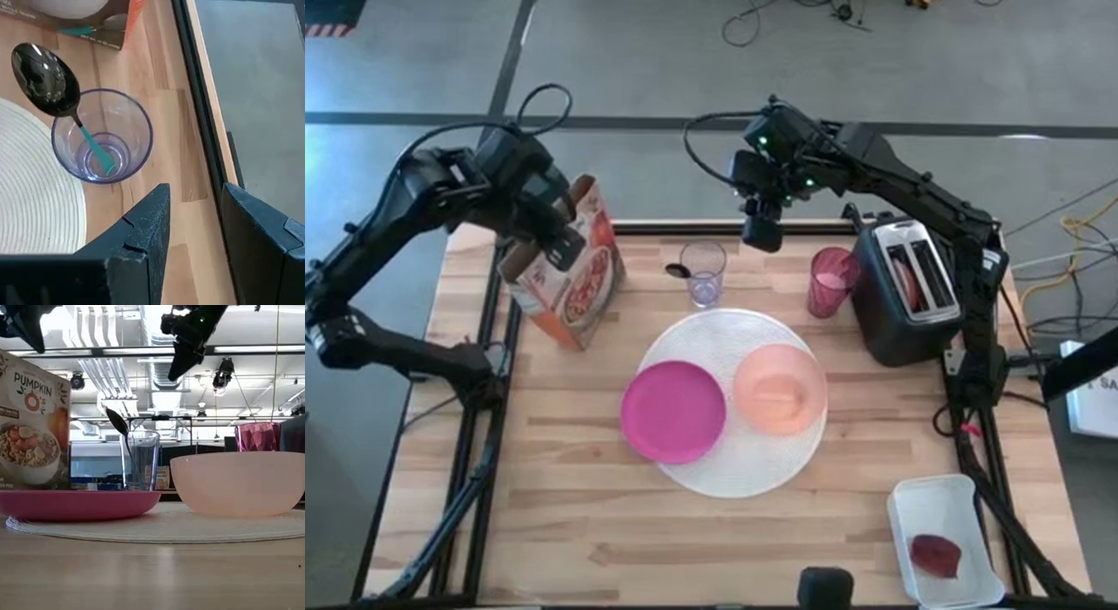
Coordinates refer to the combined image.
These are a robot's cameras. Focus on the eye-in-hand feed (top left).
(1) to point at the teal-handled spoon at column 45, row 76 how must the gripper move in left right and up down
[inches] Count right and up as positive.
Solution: (-4.4, 1.5)
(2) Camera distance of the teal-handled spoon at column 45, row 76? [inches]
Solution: 8.4
